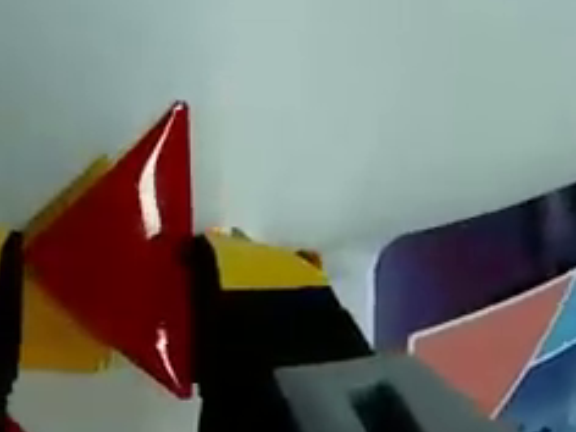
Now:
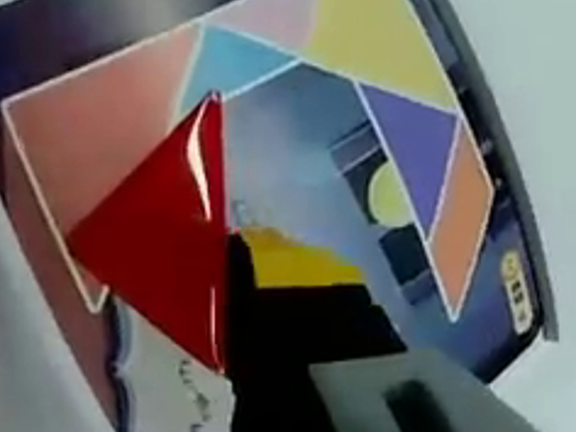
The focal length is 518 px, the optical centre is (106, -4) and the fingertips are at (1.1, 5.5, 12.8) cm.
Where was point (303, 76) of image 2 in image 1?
out of view
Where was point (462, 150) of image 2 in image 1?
out of view
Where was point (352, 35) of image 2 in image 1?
out of view
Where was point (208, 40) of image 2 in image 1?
[572, 293]
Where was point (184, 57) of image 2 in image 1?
[553, 308]
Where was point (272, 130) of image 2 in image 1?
[573, 379]
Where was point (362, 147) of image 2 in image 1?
out of view
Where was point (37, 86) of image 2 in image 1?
[442, 324]
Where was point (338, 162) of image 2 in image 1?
out of view
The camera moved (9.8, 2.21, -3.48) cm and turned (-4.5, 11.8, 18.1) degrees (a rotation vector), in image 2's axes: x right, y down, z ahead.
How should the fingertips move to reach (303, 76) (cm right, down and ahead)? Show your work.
Same point in image 1: out of view, so can't triangulate
Depth ≈ 14.2 cm
Right of the camera ≈ 5.8 cm
Down from the camera ≈ 2.4 cm
From the fingertips = (right, down, depth) - fingertips = (5.8, 2.4, 14.2) - (1.1, 5.5, 12.8) = (4.7, -3.1, 1.4) cm
Between the fingers? no
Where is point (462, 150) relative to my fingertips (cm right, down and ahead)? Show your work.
Same point in image 1: out of view, so can't triangulate
Depth ≈ 13.3 cm
Right of the camera ≈ 11.5 cm
Down from the camera ≈ 5.0 cm
From the fingertips = (right, down, depth) - fingertips = (11.5, 5.0, 13.3) - (1.1, 5.5, 12.8) = (10.4, -0.5, 0.5) cm
Between the fingers? no
